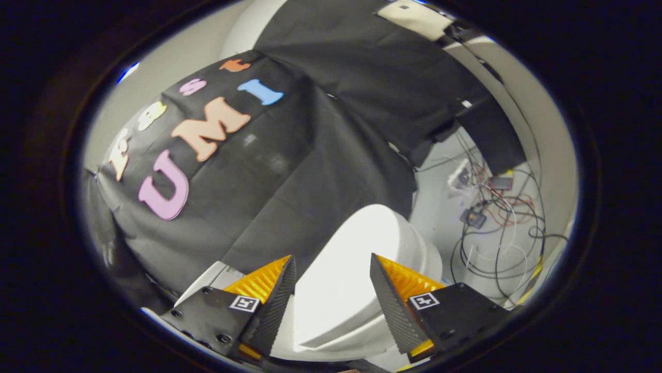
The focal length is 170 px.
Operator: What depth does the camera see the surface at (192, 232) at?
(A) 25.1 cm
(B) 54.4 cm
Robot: B
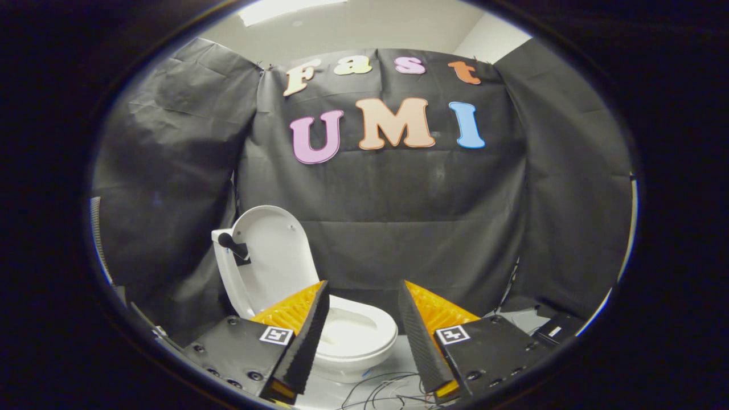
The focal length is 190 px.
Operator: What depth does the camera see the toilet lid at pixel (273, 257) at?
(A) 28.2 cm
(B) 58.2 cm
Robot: B
